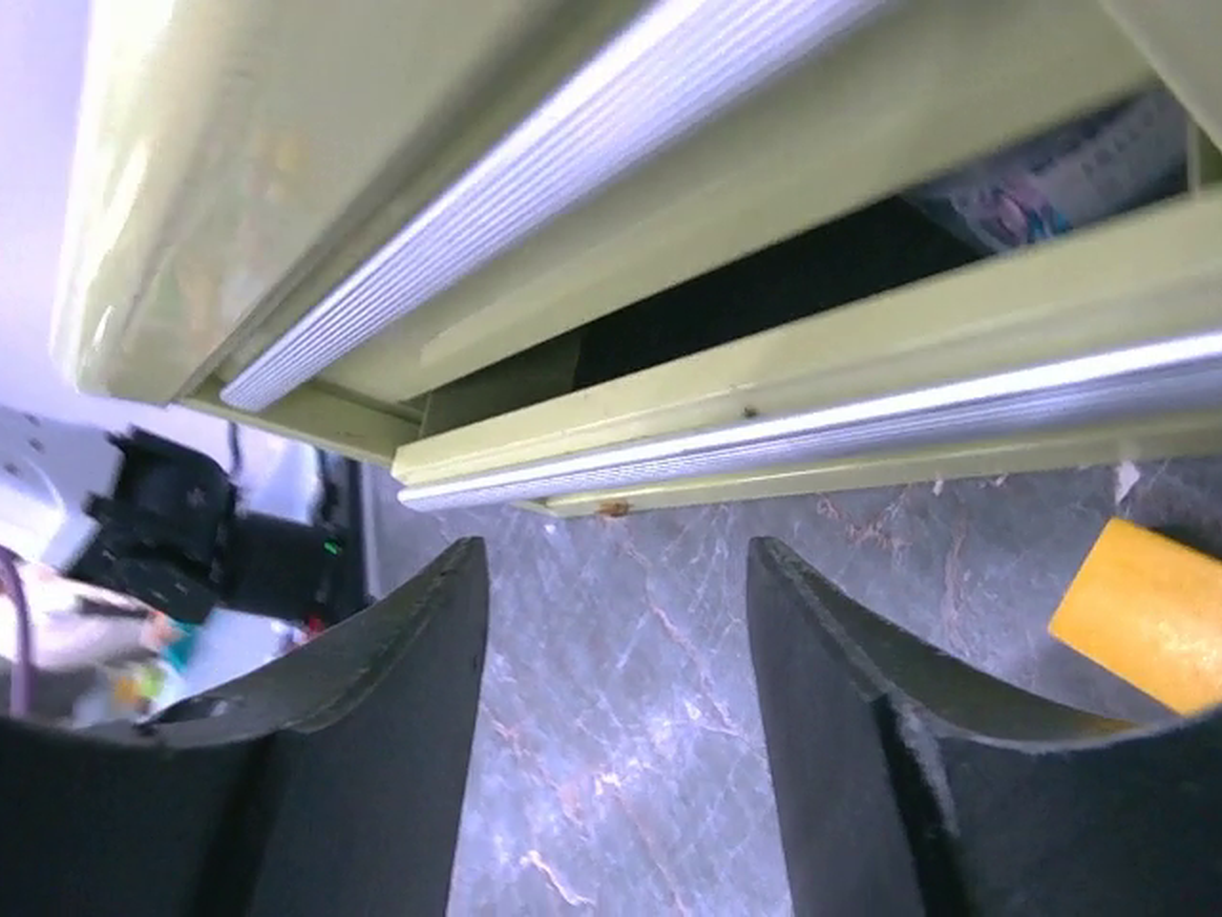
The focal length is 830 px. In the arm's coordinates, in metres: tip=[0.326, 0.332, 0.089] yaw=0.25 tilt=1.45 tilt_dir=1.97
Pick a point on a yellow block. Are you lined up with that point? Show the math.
Yellow block: at (1211, 639)
Where the gripper would land if lowered vertically: (889, 637)
Error right in the picture ≈ 0.069 m
Error up in the picture ≈ -0.018 m
Picture right, in the arm's axes = (cos(yaw), sin(yaw)) = (cos(0.25), sin(0.25)) = (0.969, 0.247)
Picture up, in the arm's axes = (-sin(yaw), cos(yaw)) = (-0.247, 0.969)
Move = error right · picture right + error up · picture up = 0.069 · (0.969, 0.247) + (-0.018) · (-0.247, 0.969) = (0.071, 0.000) m
Goal = tip + move = (0.326, 0.332) + (0.071, 0.000) = (0.397, 0.332) m
Length of the move = √(0.071² + 0.000²) = 0.071 m
Lined up (within 0.02 m)? 0.071 ≥ 0.02, so no
